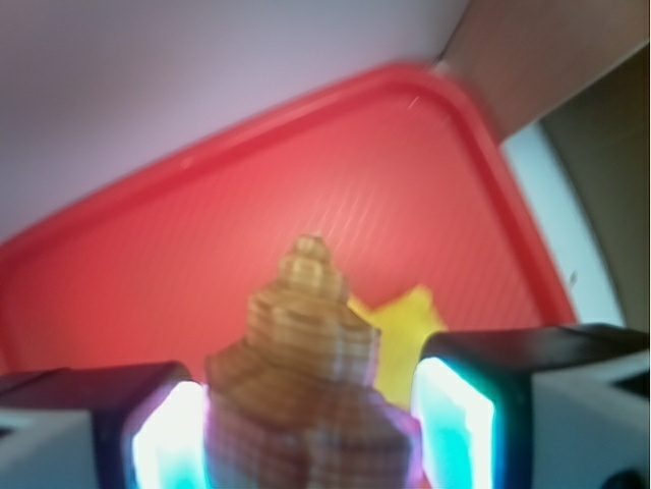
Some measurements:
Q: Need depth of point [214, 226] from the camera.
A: 24.2 cm
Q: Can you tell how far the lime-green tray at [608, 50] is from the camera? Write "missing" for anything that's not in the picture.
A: missing
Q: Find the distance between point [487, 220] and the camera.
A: 23.6 cm
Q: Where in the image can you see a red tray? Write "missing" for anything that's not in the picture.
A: [153, 274]
